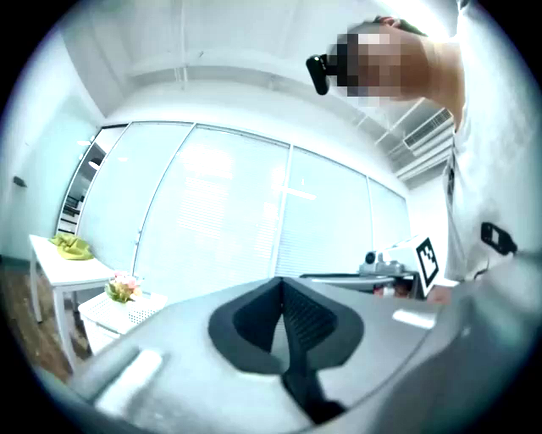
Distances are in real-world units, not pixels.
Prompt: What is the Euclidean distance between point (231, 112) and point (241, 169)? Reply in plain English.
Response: Roughly 86.8cm.

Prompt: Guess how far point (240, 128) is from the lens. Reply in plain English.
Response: Maybe 118.5cm.

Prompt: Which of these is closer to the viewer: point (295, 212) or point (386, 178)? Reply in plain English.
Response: That would be point (295, 212).

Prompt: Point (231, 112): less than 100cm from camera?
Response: No.

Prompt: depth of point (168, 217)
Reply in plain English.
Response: I'd estimate 86.1cm.

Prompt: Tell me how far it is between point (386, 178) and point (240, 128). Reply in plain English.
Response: It comes to 215.4cm.

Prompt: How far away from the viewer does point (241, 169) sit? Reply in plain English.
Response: Estimated at 110.0cm.

